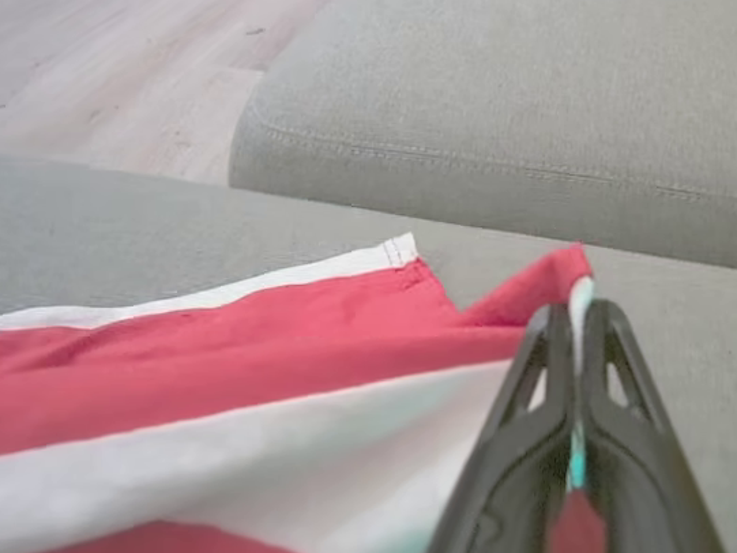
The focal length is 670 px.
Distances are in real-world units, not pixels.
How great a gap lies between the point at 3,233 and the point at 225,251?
129 millimetres

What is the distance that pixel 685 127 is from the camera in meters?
0.484

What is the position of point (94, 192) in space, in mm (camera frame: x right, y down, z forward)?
(-161, -51, 476)

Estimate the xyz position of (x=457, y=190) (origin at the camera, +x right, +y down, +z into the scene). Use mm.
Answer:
(68, -67, 530)

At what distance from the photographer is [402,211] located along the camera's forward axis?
553 millimetres

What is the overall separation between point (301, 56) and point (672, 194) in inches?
13.52

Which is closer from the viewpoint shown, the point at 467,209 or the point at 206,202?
the point at 206,202

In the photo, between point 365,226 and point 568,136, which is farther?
point 568,136

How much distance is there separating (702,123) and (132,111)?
1.046 m

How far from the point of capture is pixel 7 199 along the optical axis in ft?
1.562

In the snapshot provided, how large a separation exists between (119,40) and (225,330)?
1.318 metres

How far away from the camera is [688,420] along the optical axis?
27.9 centimetres

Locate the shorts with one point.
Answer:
[37, 382]

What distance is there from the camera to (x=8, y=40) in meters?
1.535

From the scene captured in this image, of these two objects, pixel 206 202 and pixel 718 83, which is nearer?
pixel 206 202

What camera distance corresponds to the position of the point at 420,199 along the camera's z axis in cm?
54.4

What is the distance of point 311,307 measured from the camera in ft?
1.142

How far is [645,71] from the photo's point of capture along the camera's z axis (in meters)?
0.531
